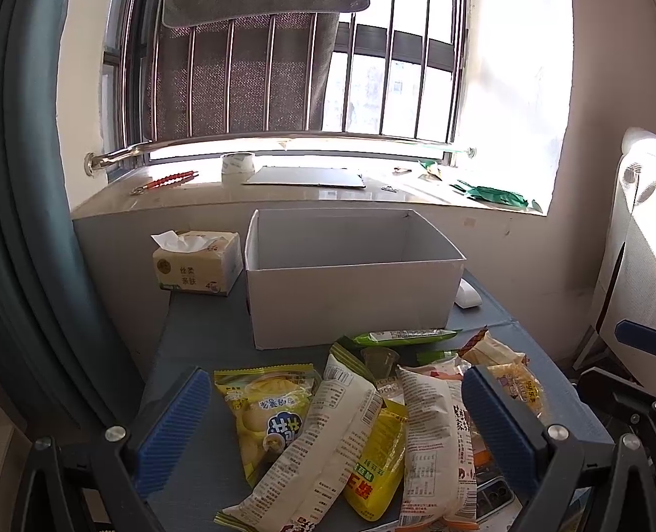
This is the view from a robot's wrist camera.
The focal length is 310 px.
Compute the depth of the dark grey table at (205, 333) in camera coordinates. 15.9in.
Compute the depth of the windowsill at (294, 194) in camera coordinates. 24.0in.
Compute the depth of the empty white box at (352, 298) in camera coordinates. 15.2in.
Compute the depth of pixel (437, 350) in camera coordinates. 15.7in.
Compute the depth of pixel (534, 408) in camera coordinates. 9.3in.
